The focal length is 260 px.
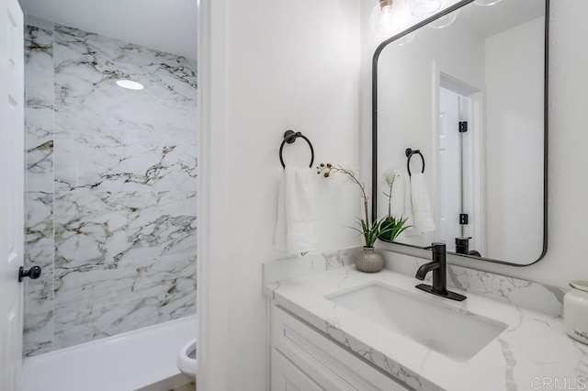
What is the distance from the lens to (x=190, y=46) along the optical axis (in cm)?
217

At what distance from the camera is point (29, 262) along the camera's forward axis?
1765 millimetres

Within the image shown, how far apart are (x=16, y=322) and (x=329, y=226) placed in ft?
4.64

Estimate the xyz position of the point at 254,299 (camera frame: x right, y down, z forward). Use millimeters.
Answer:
(-157, 409, 1015)

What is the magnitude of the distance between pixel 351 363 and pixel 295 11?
4.35 ft

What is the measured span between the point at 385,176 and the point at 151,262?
79.9 inches

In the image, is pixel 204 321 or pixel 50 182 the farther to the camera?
pixel 50 182

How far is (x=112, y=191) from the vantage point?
6.70 feet

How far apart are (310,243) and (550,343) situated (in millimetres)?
708

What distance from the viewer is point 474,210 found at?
3.20 ft

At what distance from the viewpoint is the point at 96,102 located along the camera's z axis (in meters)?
1.97

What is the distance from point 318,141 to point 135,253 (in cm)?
187

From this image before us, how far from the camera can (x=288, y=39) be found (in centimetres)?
110

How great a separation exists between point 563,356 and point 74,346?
2.69 metres

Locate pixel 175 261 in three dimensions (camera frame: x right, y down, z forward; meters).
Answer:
(-1.06, 0.59, 2.33)

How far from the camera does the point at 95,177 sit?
1977 mm

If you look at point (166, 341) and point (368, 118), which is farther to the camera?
point (166, 341)

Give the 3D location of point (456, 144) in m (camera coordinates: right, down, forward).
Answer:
(0.64, -0.20, 1.02)

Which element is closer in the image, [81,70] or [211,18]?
[211,18]

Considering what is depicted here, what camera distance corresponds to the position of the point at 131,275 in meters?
2.13

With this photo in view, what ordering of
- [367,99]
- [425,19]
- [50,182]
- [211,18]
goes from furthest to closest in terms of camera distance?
[50,182] > [367,99] > [425,19] > [211,18]

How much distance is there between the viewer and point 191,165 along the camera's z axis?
7.87ft

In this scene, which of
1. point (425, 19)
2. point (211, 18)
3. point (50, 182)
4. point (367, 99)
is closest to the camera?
point (211, 18)
